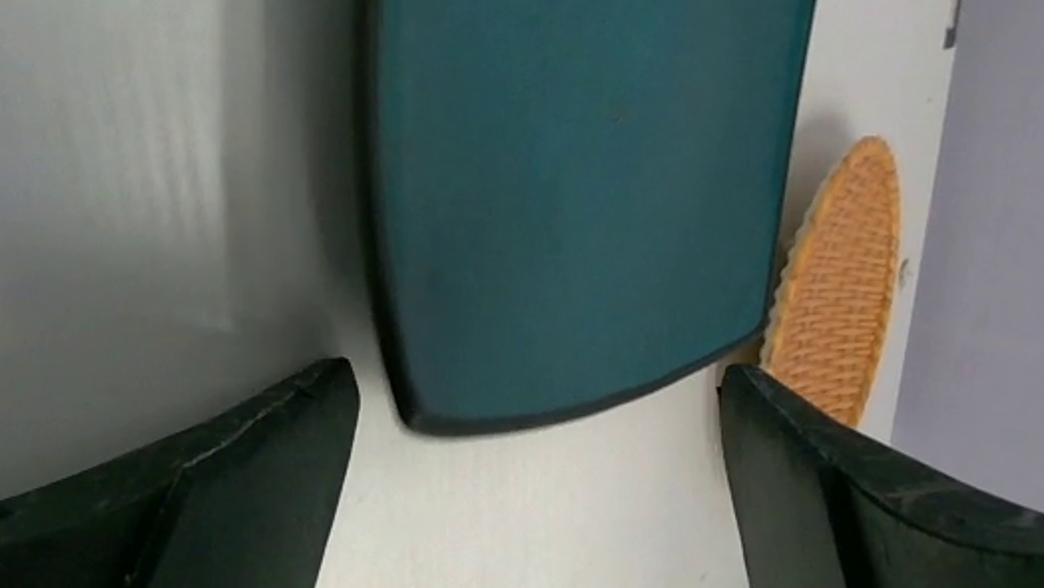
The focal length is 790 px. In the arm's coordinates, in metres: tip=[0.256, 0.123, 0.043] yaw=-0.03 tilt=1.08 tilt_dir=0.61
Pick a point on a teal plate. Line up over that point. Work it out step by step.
Teal plate: at (588, 4)
Spot straight below the gripper: (468, 359)
Gap right in the image ≈ 0.041 m
Gap up in the image ≈ 0.068 m
Image right, in the arm's axes = (cos(yaw), sin(yaw)) = (cos(-0.03), sin(-0.03)) = (1.000, -0.030)
Image up, in the arm's axes = (-sin(yaw), cos(yaw)) = (0.030, 1.000)
Move = gap right · image right + gap up · image up = 0.041 · (1.000, -0.030) + 0.068 · (0.030, 1.000) = (0.043, 0.067) m
New position = tip + move = (0.256, 0.123) + (0.043, 0.067) = (0.299, 0.190) m
Distance to move = √(0.043² + 0.067²) = 0.080 m
Already lined up (within 0.02 m)? 0.080 ≥ 0.02, so no
